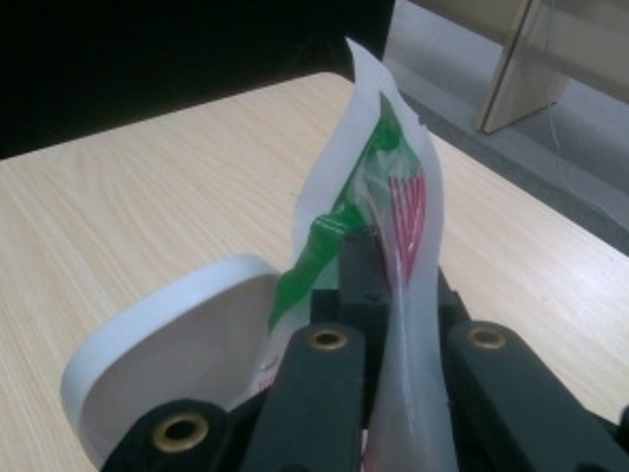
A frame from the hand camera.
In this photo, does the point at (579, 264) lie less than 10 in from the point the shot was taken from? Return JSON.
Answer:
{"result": false}
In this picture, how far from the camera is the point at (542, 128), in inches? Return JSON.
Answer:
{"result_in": 72.8}
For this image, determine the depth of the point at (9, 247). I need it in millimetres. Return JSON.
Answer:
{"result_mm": 365}
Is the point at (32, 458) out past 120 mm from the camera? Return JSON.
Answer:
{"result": true}
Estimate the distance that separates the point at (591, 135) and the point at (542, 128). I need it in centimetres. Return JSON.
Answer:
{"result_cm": 21.6}
